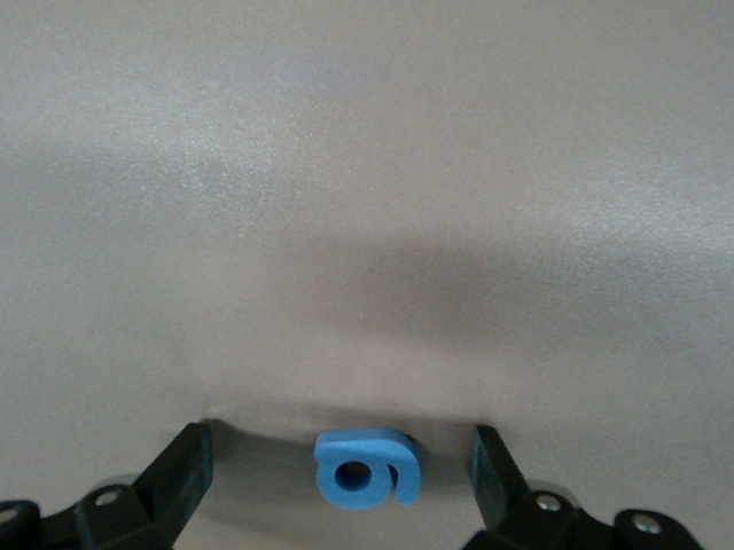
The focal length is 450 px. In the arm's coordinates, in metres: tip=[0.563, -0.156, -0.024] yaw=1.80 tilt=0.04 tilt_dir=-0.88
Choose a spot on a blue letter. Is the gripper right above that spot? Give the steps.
Blue letter: at (367, 468)
Where the gripper would land: (342, 447)
Gap right in the image ≈ 0.011 m
Gap up in the image ≈ 0.003 m
Image right, in the arm's axes = (cos(yaw), sin(yaw)) = (cos(1.80), sin(1.80)) = (-0.227, 0.974)
Image up, in the arm's axes = (-sin(yaw), cos(yaw)) = (-0.974, -0.227)
Move = gap right · image right + gap up · image up = 0.011 · (-0.227, 0.974) + 0.003 · (-0.974, -0.227) = (-0.005, 0.010) m
New position = tip + move = (0.563, -0.156) + (-0.005, 0.010) = (0.558, -0.146) m
Distance to move = √((-0.005)² + 0.010²) = 0.011 m
Lined up (within 0.02 m)? 0.011 < 0.02, so yes
